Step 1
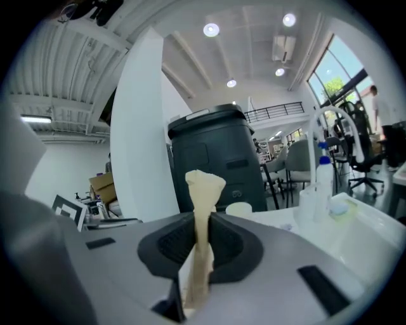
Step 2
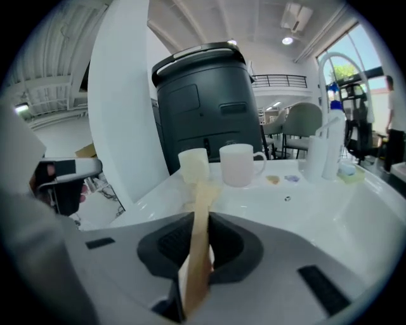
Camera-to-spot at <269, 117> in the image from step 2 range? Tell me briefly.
About 4794 millimeters from the camera.
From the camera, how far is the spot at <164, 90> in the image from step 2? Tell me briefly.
Estimated at 415 millimeters.
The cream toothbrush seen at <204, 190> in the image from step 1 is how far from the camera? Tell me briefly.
Depth: 111 millimeters.
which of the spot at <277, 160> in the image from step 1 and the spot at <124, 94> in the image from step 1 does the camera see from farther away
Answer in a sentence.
The spot at <277, 160> in the image from step 1 sits farther back.
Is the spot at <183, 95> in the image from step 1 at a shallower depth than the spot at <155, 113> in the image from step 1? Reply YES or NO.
NO
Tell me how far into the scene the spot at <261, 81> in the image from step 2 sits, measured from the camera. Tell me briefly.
Estimated at 4056 millimeters.
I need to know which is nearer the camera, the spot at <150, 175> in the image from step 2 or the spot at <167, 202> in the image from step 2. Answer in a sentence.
The spot at <167, 202> in the image from step 2 is closer.
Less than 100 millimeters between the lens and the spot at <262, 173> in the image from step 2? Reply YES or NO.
NO
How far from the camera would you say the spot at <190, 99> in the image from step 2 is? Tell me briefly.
Looks like 396 millimeters.
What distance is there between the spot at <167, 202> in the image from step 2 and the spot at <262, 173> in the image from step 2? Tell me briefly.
Looks like 274 millimeters.
